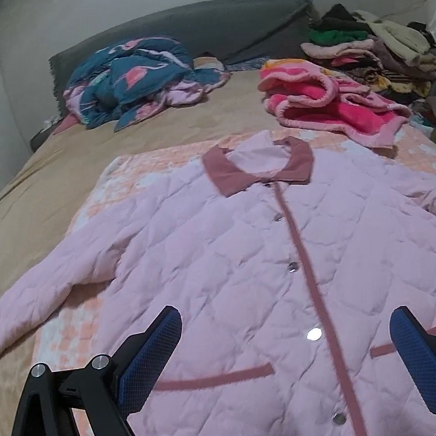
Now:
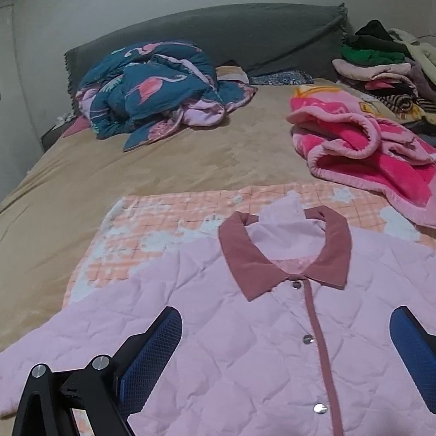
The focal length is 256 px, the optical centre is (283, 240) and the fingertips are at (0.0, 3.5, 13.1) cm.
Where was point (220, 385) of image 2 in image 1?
[203, 258]
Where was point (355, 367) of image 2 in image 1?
[323, 234]
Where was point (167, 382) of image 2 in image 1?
[155, 262]
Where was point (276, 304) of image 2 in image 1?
[250, 197]
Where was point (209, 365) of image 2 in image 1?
[194, 244]
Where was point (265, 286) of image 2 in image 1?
[240, 187]
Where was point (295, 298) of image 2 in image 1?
[266, 192]
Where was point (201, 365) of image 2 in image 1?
[187, 245]
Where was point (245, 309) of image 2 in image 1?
[224, 203]
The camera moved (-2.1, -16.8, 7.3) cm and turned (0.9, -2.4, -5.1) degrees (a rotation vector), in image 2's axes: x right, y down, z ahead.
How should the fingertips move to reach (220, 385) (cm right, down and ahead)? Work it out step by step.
Same point in image 1: (203, 258)
Lens distortion: too large to triangulate
Estimated depth ≈ 28.2 cm
Right of the camera ≈ -8.2 cm
Down from the camera ≈ 18.8 cm
From the fingertips = (right, down, depth) - fingertips = (-8.2, 18.8, 28.2) - (0.0, 3.5, 13.1) = (-8.2, 15.3, 15.1) cm
Is that point where the fingertips would close? no
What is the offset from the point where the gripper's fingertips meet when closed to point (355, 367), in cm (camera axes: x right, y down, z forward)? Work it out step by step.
Same point in image 1: (323, 234)
Lens distortion: too large to triangulate
Estimated depth ≈ 30.2 cm
Right of the camera ≈ 9.6 cm
Down from the camera ≈ 17.1 cm
From the fingertips = (right, down, depth) - fingertips = (9.6, 17.1, 30.2) - (0.0, 3.5, 13.1) = (9.6, 13.6, 17.1) cm
Is that point where the fingertips would close? no
